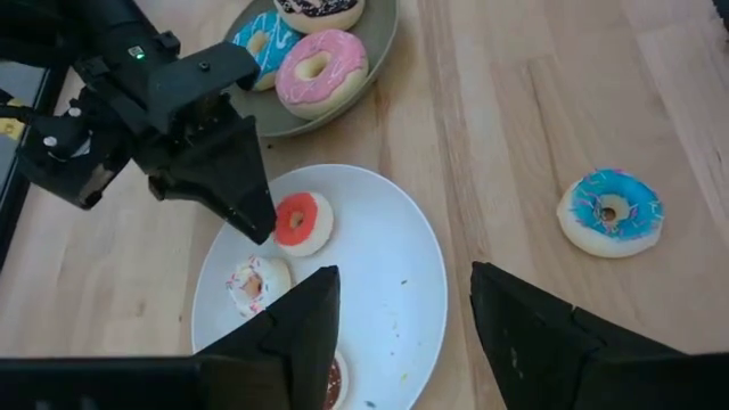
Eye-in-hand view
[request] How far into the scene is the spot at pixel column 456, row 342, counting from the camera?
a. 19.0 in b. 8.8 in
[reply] b. 8.8 in
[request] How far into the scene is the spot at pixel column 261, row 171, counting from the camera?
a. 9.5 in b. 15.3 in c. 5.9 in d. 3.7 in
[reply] a. 9.5 in
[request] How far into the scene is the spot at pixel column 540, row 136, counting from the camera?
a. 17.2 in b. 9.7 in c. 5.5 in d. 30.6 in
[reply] b. 9.7 in
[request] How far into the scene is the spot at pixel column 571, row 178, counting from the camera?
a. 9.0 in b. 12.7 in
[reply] a. 9.0 in
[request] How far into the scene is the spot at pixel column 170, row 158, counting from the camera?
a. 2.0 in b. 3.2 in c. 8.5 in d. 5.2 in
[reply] c. 8.5 in
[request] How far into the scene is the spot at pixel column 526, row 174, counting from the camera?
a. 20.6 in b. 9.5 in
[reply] b. 9.5 in
